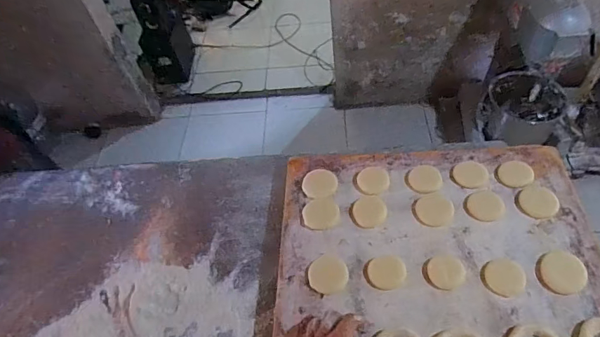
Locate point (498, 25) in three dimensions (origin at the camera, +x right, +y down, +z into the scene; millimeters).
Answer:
(823, -592, 1603)

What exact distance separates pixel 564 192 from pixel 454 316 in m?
0.254

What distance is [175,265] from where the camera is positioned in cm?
61.4

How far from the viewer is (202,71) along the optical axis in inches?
91.66

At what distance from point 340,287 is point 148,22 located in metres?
2.050

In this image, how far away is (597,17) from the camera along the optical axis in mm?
1675

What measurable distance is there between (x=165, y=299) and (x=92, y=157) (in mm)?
1797

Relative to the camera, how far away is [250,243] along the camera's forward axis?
2.072 ft

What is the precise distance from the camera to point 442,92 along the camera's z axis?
188.6 centimetres

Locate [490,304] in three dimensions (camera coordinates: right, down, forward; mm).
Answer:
(235, 168, 478)

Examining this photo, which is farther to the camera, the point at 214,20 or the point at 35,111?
the point at 214,20

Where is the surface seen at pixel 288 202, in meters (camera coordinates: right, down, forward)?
(-0.015, 0.051, 0.617)

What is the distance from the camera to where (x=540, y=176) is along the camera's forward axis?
0.575 metres

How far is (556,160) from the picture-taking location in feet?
1.940

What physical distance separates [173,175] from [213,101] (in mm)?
1630

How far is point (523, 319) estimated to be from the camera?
1.507ft

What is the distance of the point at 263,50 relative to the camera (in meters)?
2.372

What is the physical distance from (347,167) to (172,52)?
187.7 cm

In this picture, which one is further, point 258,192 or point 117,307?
point 258,192

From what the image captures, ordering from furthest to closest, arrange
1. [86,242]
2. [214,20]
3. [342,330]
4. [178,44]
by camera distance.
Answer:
[214,20] > [178,44] > [86,242] > [342,330]

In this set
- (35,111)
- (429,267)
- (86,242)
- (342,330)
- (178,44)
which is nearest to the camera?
(342,330)

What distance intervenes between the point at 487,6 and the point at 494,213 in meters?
1.379

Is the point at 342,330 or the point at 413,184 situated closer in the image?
the point at 342,330
